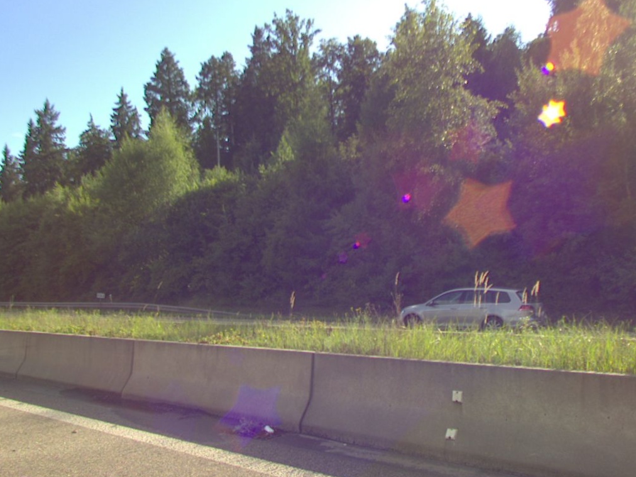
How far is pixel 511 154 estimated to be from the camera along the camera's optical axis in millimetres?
27761

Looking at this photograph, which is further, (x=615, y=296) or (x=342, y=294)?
(x=342, y=294)

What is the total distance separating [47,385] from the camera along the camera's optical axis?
1021cm

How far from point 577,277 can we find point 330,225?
13.6 meters

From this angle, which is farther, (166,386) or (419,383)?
(166,386)

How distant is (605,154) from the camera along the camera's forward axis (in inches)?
1004

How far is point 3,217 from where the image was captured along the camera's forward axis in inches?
2464

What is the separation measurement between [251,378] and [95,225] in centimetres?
4175

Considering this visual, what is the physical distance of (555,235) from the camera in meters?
26.5

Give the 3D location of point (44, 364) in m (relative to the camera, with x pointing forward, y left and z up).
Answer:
(10.61, 4.77, -2.12)

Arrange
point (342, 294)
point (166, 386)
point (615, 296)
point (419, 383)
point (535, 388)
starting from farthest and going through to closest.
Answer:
point (342, 294) → point (615, 296) → point (166, 386) → point (419, 383) → point (535, 388)

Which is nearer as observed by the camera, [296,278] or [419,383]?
[419,383]

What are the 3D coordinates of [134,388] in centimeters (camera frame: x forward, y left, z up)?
(869, 261, -207)

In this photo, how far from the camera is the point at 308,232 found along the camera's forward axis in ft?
120

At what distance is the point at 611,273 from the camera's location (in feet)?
83.1

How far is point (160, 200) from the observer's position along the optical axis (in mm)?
45624

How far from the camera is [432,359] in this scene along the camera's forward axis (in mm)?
6035

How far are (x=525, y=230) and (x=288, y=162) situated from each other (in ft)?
49.8

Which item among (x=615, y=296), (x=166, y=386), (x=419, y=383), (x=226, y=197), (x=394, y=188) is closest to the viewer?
(x=419, y=383)

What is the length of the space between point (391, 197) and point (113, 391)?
23859 mm

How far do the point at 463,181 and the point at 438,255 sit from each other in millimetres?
4563

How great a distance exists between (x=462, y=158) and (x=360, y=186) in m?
5.58

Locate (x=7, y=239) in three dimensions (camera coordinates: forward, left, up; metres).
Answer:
(60.39, 30.42, -0.07)
